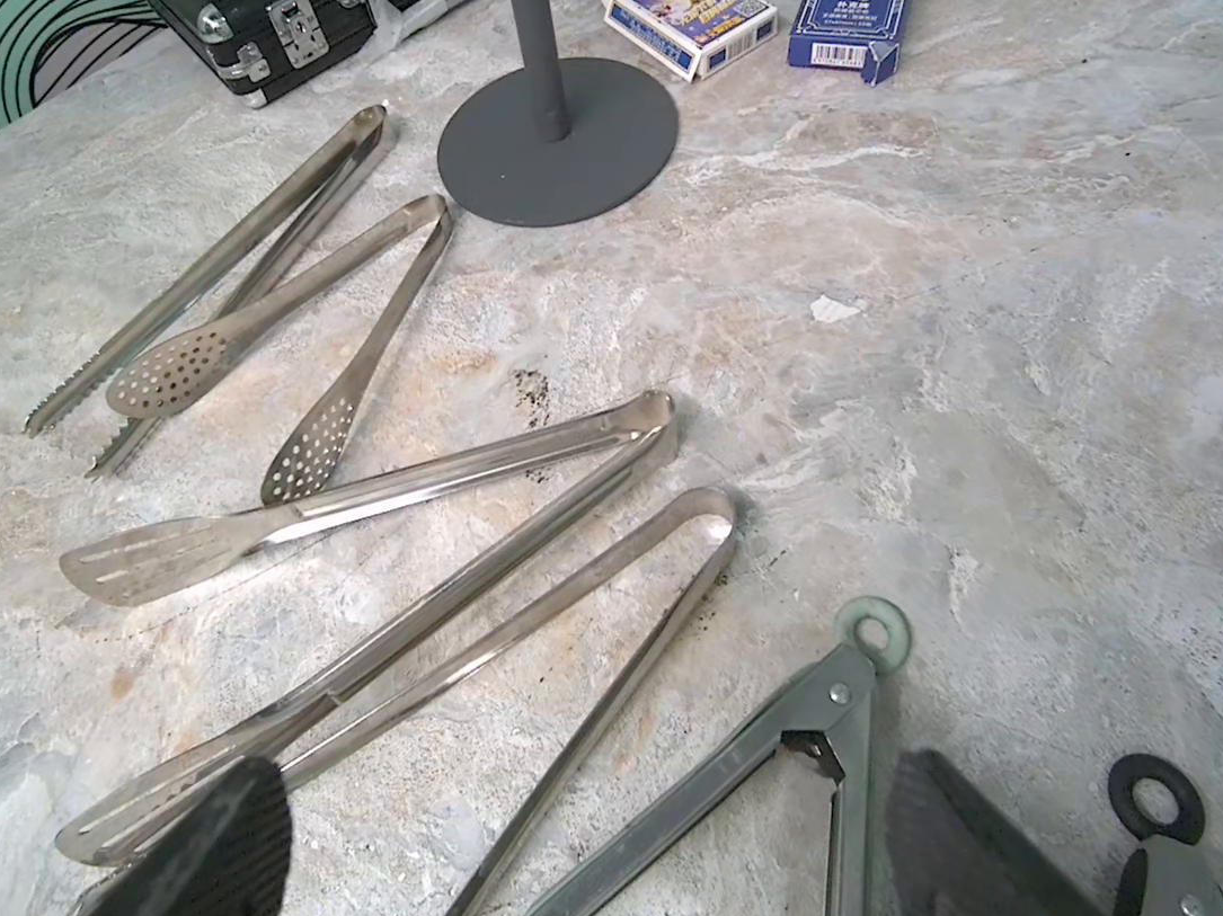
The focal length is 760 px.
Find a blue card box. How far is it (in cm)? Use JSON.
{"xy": [854, 8], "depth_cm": 46.3}
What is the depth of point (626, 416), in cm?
32.9
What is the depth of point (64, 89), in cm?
62.3
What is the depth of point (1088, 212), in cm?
36.9
